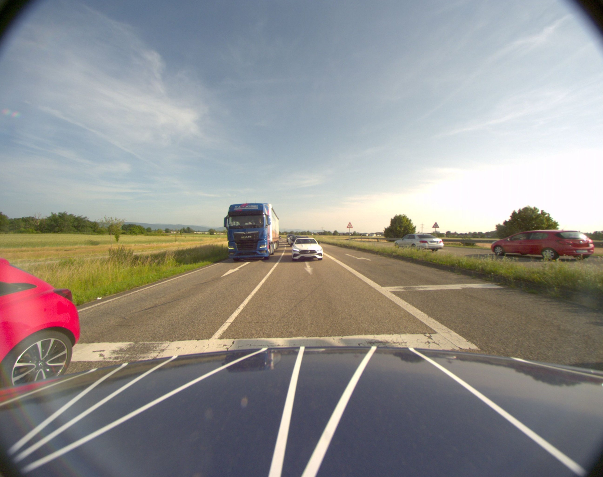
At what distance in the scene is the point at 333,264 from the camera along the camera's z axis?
11.9 metres

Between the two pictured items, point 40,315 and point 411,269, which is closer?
point 40,315

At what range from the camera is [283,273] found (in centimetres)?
945

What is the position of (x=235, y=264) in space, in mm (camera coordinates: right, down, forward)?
(-4192, 1474, 13109)

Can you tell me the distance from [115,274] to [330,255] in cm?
1250

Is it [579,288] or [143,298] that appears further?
[143,298]

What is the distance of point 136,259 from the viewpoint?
14.0m

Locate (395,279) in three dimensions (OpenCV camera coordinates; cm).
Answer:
(332, 138, 761)

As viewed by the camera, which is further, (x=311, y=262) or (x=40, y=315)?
(x=311, y=262)

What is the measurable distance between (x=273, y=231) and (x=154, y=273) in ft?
30.1

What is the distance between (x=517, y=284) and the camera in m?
5.75

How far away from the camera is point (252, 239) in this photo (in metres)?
13.0

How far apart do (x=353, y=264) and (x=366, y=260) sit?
174 centimetres

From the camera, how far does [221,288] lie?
701 centimetres

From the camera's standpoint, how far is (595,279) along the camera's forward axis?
4.91m

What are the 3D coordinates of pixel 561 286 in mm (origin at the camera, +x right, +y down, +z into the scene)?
(6247, 1102, 5118)

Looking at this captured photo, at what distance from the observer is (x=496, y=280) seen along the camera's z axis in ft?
21.0

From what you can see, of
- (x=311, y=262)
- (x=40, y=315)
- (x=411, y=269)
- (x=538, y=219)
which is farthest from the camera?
(x=538, y=219)

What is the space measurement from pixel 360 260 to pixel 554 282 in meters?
8.14

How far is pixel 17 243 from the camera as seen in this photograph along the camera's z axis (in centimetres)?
3197

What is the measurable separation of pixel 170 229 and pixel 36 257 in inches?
897

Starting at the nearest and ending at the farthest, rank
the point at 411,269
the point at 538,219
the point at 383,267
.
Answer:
the point at 411,269 → the point at 383,267 → the point at 538,219

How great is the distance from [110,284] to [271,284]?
635 cm
